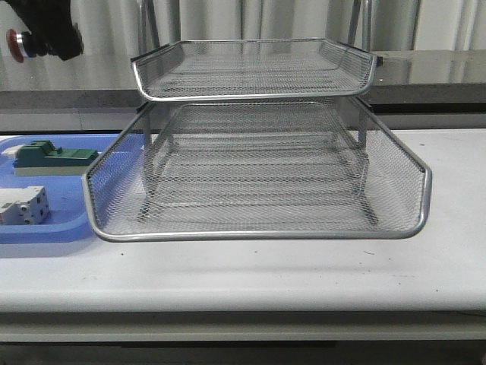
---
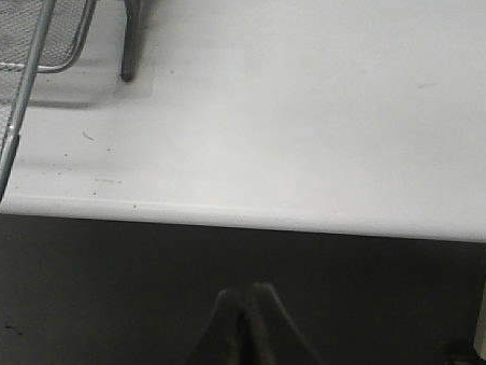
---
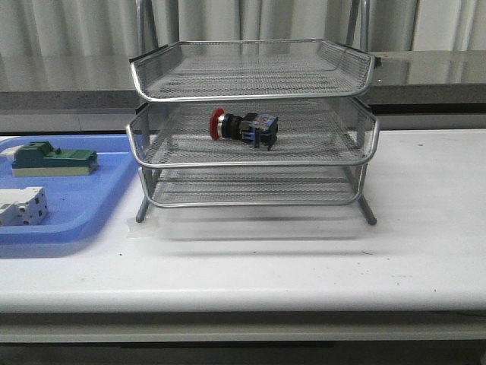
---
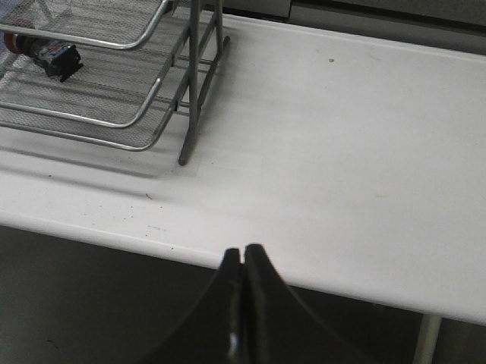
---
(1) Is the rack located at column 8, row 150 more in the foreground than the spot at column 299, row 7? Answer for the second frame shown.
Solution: Yes
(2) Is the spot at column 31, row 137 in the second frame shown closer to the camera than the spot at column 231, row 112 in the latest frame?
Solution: Yes
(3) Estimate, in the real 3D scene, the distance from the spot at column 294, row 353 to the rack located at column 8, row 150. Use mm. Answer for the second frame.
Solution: 234 mm
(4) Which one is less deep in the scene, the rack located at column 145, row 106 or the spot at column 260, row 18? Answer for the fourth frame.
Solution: The rack located at column 145, row 106
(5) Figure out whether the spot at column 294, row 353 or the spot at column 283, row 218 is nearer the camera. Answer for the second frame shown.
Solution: The spot at column 294, row 353
